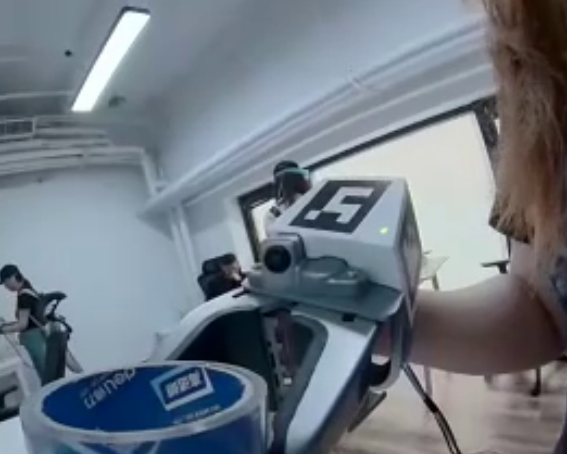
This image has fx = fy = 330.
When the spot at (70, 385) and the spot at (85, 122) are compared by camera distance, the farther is the spot at (85, 122).
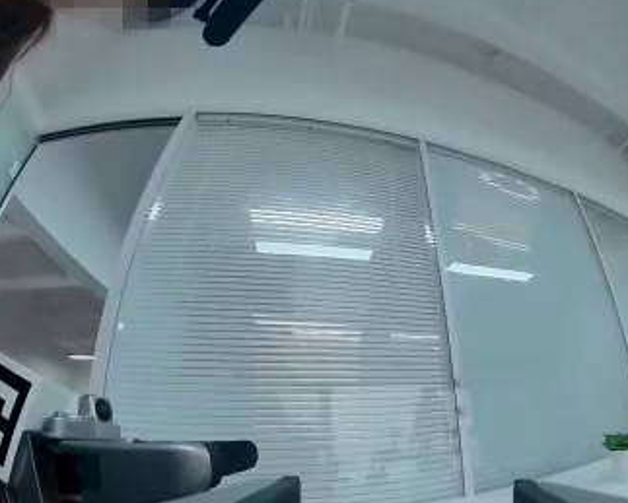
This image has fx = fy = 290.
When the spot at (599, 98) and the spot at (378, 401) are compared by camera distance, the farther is the spot at (599, 98).
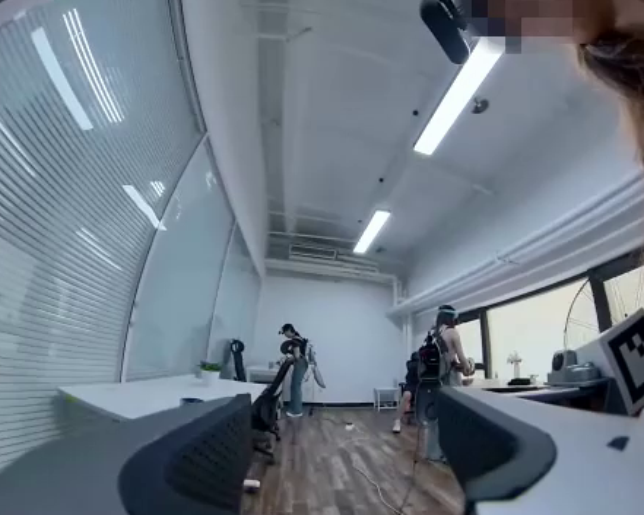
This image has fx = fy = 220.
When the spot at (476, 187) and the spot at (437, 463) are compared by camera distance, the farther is the spot at (476, 187).
